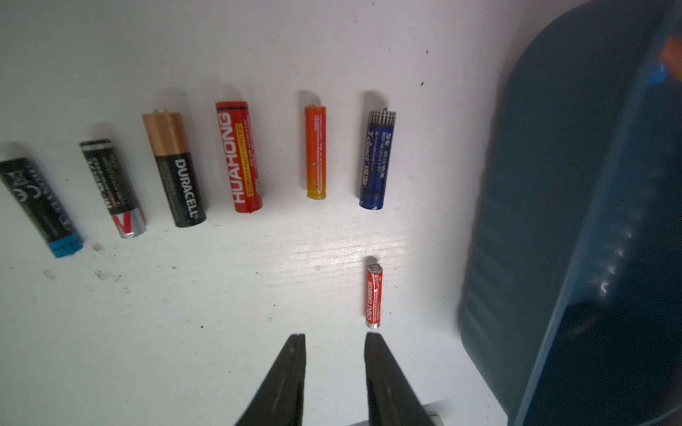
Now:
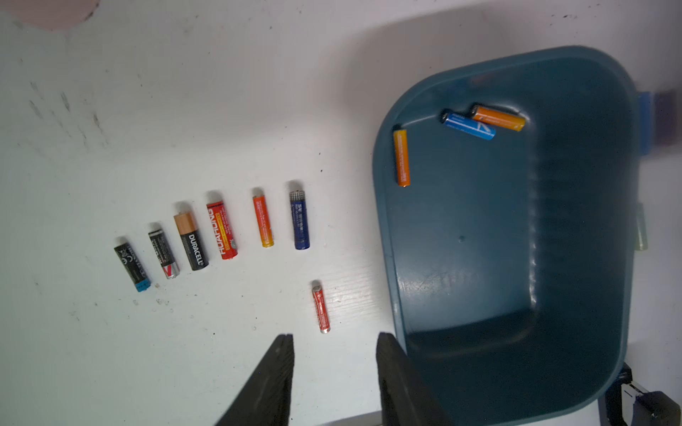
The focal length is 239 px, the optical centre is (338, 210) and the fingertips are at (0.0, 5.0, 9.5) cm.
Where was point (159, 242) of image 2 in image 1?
[106, 166]
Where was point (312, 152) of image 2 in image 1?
[416, 46]
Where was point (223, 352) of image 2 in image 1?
[215, 352]
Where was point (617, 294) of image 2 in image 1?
out of view
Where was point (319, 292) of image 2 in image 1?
[379, 273]
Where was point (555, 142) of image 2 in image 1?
out of view
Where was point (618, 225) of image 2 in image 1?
out of view
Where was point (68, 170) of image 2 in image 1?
out of view
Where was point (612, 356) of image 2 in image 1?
out of view
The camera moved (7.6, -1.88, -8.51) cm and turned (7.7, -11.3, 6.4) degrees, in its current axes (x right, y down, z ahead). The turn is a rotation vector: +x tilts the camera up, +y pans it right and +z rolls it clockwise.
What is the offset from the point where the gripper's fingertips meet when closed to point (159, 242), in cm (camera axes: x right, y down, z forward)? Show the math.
Match in image 1: (106, 166)
Lens distortion: small
Corrected for the turn = (106, 166) rotated by (-7.7, 11.3, -6.4) degrees = (184, 222)
Parallax in x = 184 − 159 = 25 px
Pixels from centre = 184 − 338 = -154 px
Depth = (focal length × move right − pixels from centre × move ahead) ÷ parallax = (239 × 7.6 − (-154) × (-8.51)) ÷ 25 = (1816.4 − 1310.54) ÷ 25 = 505.86 ÷ 25 = 20.2 cm
Right of the camera = (x − centre x) × depth ÷ focal length = (159 − 338) × 20.2 ÷ 239 = -15.1 cm
Down from the camera = (y − centre y) × depth ÷ focal length = (242 − 210) × 20.2 ÷ 239 = 2.7 cm
Offset = (right, down, depth) − fingertips = (-15.1, 2.7, 20.2) − (0.0, 5.0, 9.5) = (-15.1, -2.3, 10.7) cm
Is that point where the fingertips would close? no
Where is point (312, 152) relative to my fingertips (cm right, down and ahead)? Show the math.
Match in image 1: (416, 46)
Lens distortion: small
Corrected for the turn = (416, 46) rotated by (-7.7, 11.3, -6.4) degrees = (445, 69)
Parallax in x = 445 − 312 = 133 px
Pixels from centre = 445 − 338 = 107 px
Depth = (focal length × move right − pixels from centre × move ahead) ÷ parallax = (239 × 7.6 − 107 × (-8.51)) ÷ 133 = (1816.4 − (-910.57)) ÷ 133 = 2726.97 ÷ 133 = 20.5 cm
Right of the camera ≈ -2.2 cm
Down from the camera ≈ -4.7 cm
Offset = (right, down, depth) − fingertips = (-2.2, -4.7, 20.5) − (0.0, 5.0, 9.5) = (-2.2, -9.7, 11.0) cm
Is that point where the fingertips would close? no
